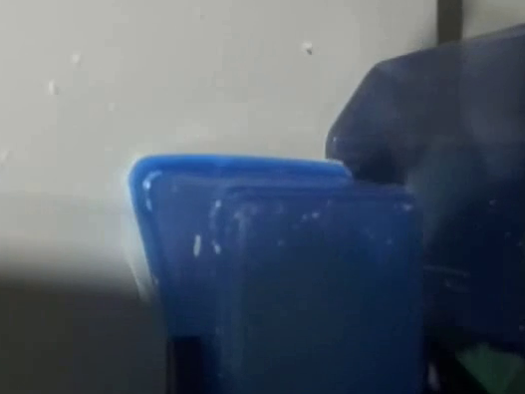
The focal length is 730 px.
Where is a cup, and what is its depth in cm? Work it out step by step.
Pixel: (319, 317)
Edge pixels: (170, 342), (422, 337)
Span in pixels = √((422 − 170)² + (342 − 337)²) = 252 px
Real span ≈ 5.4 cm
Depth = focal length × real span ÷ span in pixels = 730 × 5.4 ÷ 252 = 15.6 cm
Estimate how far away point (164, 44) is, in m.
0.180
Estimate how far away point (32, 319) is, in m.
0.165
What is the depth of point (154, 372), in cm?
19.1
